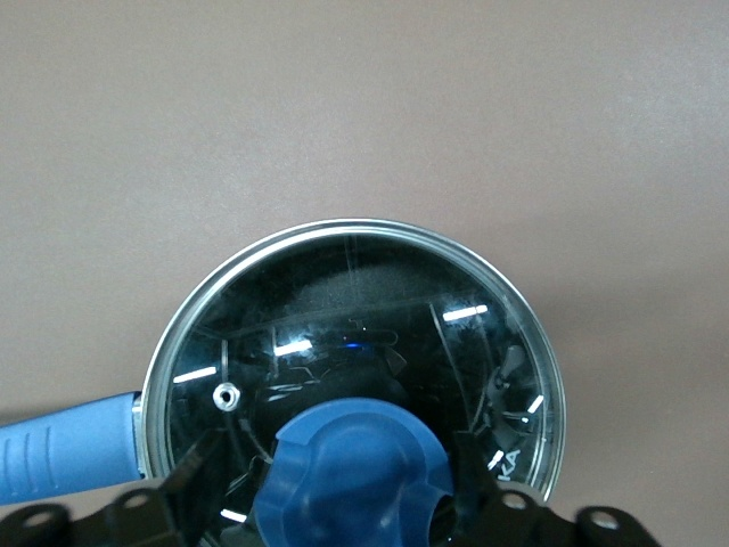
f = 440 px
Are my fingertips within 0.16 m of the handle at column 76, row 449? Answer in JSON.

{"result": true}

